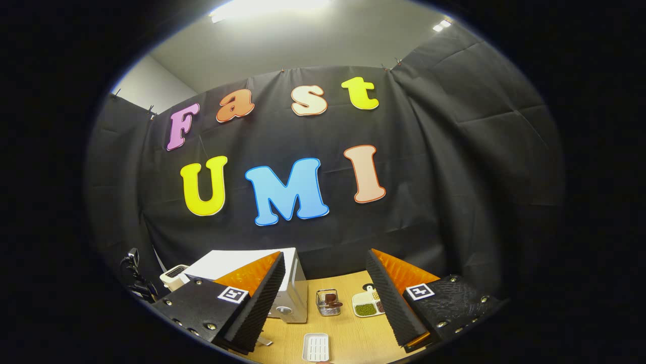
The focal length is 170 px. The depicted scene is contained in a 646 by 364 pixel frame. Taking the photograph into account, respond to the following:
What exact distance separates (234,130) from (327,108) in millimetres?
492

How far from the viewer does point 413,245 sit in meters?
0.717

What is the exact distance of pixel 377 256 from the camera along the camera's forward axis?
129mm

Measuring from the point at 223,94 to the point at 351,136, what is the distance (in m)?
0.803

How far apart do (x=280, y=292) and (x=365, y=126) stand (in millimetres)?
870

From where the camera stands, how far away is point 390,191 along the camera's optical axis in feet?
2.539

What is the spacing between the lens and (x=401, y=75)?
2.336 ft

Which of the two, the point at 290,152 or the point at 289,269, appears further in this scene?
the point at 290,152

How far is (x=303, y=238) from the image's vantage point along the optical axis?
715 mm

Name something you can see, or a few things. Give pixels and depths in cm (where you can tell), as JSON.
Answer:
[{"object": "wire basket", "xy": [326, 299]}, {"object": "white toaster", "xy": [173, 275]}, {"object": "white tray", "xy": [316, 347]}, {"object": "microwave", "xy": [292, 282], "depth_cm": 38.2}]

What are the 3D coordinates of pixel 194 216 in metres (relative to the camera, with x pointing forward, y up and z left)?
(0.624, -0.182, 0.671)

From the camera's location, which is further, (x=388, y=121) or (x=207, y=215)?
(x=388, y=121)

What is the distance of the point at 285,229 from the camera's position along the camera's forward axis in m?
0.714

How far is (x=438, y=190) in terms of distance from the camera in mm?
685

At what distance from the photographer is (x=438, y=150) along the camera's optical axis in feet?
2.135

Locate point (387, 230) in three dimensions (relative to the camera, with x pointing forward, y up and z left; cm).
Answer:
(74.2, -26.1, -32.1)

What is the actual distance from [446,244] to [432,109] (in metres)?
0.817
